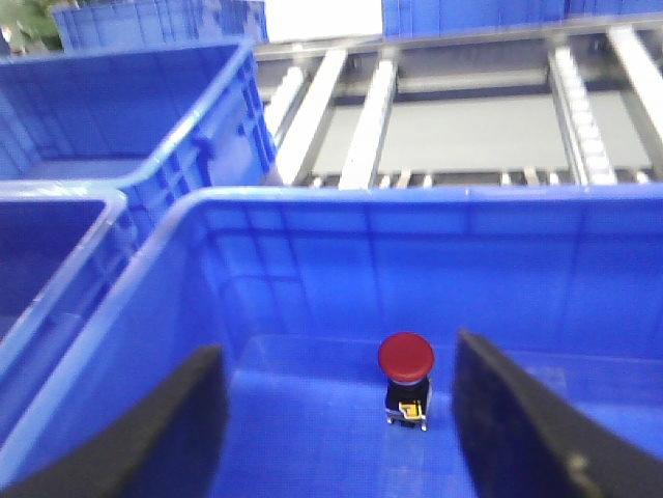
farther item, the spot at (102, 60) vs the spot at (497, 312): the spot at (102, 60)
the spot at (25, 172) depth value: 80.8cm
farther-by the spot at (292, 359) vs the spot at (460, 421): 33.8cm
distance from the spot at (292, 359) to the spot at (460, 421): 35.0cm
